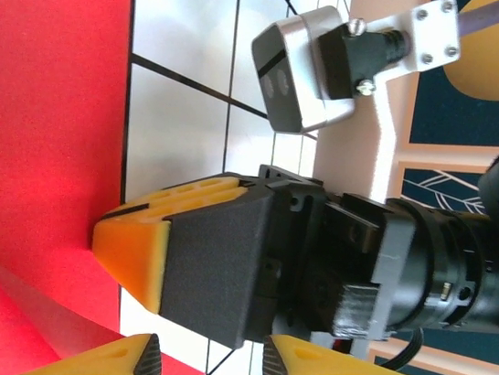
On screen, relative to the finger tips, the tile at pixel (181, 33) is higher.
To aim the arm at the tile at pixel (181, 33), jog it 1.5 centimeters left and 7.5 centimeters up.
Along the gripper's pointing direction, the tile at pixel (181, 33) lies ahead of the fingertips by 13.5 centimeters.
